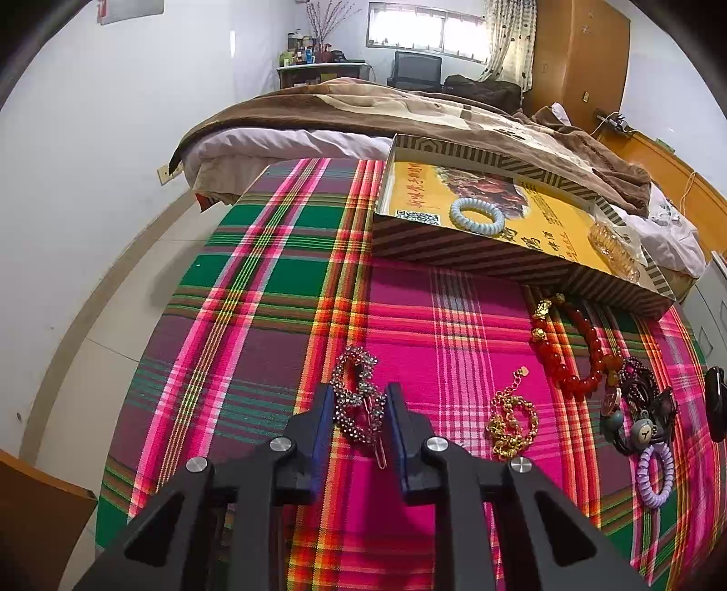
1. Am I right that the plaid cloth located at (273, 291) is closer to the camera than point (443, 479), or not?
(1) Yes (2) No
2
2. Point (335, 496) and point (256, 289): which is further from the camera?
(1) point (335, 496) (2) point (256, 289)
2
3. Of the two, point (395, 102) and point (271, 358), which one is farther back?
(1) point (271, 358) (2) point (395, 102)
2
